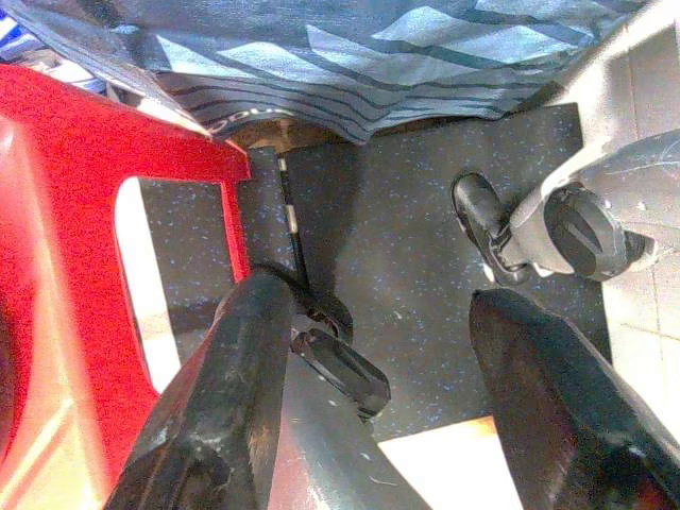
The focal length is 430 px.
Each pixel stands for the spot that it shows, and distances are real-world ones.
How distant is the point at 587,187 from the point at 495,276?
0.380 meters

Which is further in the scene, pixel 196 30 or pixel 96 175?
pixel 196 30

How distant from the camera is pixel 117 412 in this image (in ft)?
0.815

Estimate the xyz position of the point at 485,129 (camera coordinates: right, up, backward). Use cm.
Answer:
(22.1, 19.7, -68.0)

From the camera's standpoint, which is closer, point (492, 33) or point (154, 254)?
point (492, 33)

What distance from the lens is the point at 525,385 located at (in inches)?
2.91

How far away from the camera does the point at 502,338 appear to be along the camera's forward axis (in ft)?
0.280

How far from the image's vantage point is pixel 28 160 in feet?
0.721

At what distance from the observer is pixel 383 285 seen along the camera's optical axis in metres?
0.702

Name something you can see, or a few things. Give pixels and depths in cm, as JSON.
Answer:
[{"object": "red stool", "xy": [74, 214], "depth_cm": 24.7}]

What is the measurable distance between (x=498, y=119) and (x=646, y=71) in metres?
0.194

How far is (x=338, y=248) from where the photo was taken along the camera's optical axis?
27.19 inches

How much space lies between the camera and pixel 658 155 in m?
0.260

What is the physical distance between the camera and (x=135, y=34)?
309 millimetres

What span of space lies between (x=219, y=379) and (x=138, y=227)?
2.204 feet

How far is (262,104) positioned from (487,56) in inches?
9.49

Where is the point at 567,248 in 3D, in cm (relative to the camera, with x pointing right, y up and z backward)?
(17.9, 0.5, -34.6)

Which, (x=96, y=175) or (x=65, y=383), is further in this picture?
(x=96, y=175)
